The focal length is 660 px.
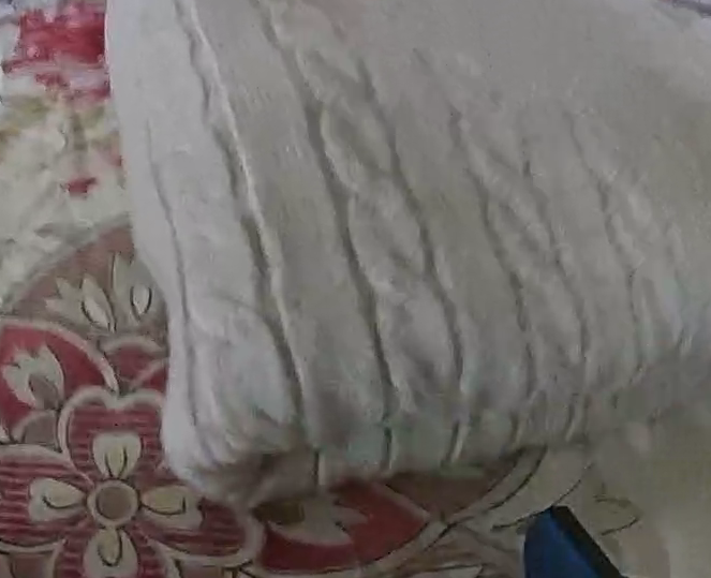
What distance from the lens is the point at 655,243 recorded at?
0.124 meters

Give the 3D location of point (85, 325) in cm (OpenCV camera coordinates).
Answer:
(-6.0, 0.8, 13.7)

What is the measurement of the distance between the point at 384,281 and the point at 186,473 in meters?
0.043

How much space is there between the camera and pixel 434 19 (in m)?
0.154

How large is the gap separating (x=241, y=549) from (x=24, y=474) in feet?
0.149

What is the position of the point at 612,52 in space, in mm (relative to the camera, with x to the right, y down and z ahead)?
(78, -70, 176)

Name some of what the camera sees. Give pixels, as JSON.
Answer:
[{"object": "folded cream cable-knit sweater", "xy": [450, 238]}]

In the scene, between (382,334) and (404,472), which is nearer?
(382,334)

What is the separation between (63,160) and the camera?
0.581ft

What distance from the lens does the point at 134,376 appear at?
0.131 metres

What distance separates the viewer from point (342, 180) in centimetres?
11.2

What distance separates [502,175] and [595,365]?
3.9 centimetres

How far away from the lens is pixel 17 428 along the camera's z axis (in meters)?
0.119

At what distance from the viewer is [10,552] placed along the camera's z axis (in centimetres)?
10.1

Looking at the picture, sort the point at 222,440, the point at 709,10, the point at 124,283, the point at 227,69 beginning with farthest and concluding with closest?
the point at 709,10 > the point at 124,283 > the point at 227,69 > the point at 222,440

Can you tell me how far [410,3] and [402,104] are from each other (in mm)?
57

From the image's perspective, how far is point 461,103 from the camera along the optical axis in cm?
12.8

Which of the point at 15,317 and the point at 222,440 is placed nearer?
the point at 222,440
